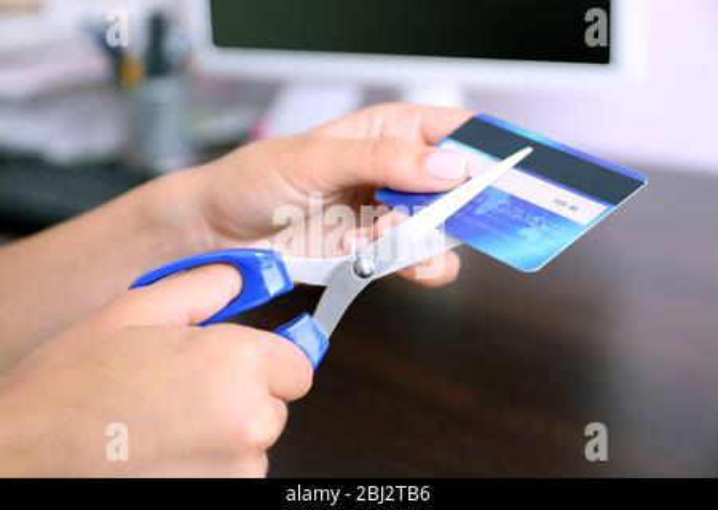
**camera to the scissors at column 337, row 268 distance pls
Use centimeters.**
It's about 53.4 centimeters away.

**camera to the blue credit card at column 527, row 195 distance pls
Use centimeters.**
It's about 54.8 centimeters away.

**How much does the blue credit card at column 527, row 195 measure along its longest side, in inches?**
3.9 inches, roughly.

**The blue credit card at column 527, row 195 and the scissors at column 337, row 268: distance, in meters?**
Roughly 0.079 meters in a straight line.

